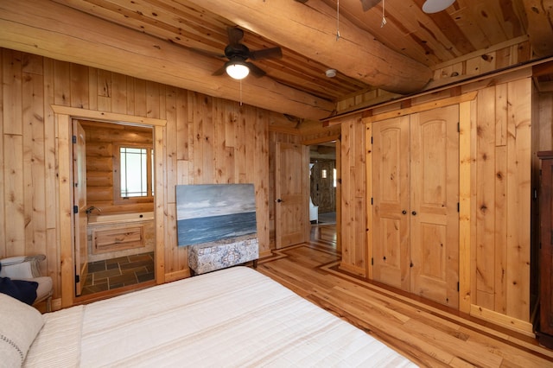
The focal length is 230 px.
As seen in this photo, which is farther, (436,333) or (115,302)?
(436,333)

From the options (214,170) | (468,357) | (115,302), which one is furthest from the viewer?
(214,170)

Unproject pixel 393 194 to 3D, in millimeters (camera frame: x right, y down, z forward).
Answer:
(1510, 139, 2979)

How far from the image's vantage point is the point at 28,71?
2.42 metres

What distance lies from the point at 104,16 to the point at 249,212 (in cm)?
292

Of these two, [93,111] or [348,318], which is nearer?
[348,318]

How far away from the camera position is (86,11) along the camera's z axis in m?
1.93

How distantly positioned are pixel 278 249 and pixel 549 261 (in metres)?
3.54

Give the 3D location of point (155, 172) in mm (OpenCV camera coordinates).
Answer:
(-1634, -158, 3131)

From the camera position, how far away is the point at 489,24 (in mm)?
2139

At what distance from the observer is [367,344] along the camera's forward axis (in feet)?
3.53

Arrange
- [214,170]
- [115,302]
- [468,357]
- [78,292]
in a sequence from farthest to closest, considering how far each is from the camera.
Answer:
1. [214,170]
2. [78,292]
3. [468,357]
4. [115,302]

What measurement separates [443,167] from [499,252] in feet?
3.13

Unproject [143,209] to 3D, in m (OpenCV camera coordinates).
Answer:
(-2.92, 0.56, 5.05)

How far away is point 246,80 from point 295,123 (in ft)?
7.24

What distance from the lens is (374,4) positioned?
60.4 inches

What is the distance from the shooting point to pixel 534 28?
5.78 ft

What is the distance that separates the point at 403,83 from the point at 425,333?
2570 mm

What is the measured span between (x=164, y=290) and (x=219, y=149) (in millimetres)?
2460

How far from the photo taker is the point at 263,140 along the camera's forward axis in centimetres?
423

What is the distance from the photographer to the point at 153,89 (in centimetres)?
313

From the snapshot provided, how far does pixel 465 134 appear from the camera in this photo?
7.86 ft
